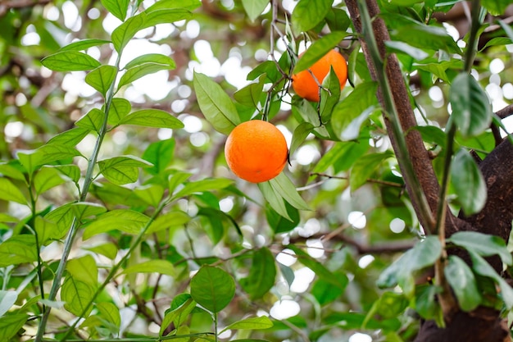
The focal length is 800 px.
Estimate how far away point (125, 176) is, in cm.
93.0
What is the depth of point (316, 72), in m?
0.987
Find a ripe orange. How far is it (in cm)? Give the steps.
Location: (256, 151)
Endpoints: (229, 134), (283, 167)
Apparent size = √((283 - 229)² + (167 - 134)²) = 63 px
Physical size ≈ 7.1 cm
Distance = focal length × physical size / apparent size = 800 × 7.1 / 63 = 90.2 cm
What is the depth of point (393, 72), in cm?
87.4
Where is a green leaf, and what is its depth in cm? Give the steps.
Location: (117, 222)
Endpoints: (85, 228), (148, 217)
Apparent size = √((148 - 85)² + (228 - 217)²) = 64 px
Physical size ≈ 7.0 cm
Distance = focal length × physical size / apparent size = 800 × 7.0 / 64 = 87.5 cm
